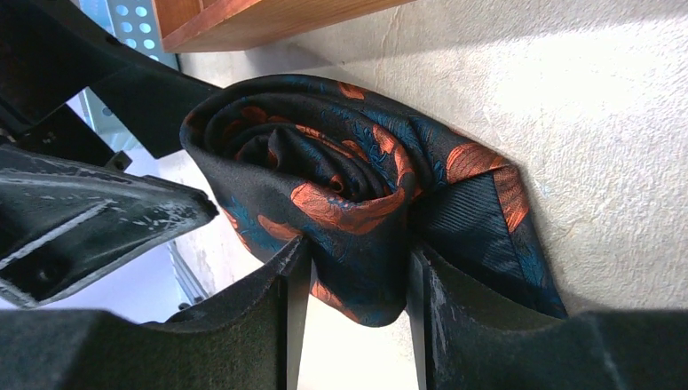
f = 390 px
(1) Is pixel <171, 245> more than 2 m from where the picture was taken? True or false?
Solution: false
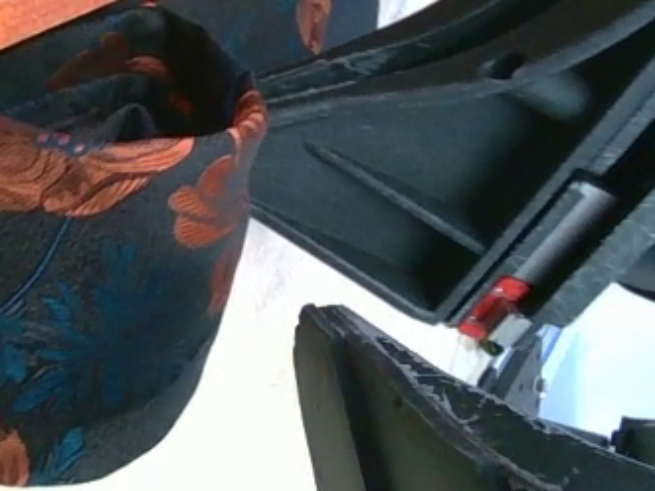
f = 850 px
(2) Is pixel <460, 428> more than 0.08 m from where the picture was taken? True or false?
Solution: true
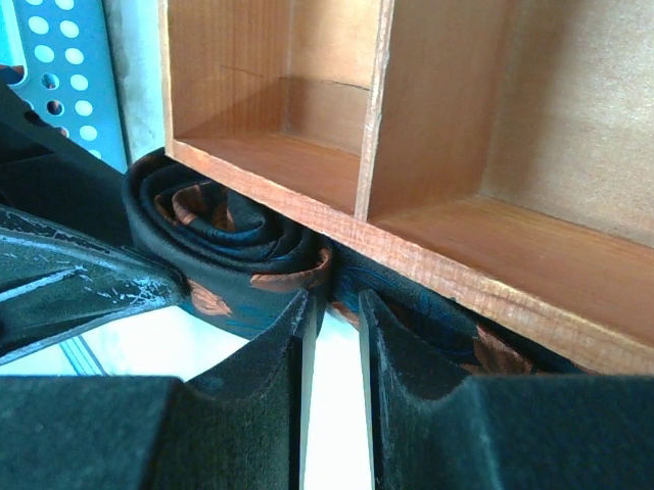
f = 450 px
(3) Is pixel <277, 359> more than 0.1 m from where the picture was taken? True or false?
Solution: false
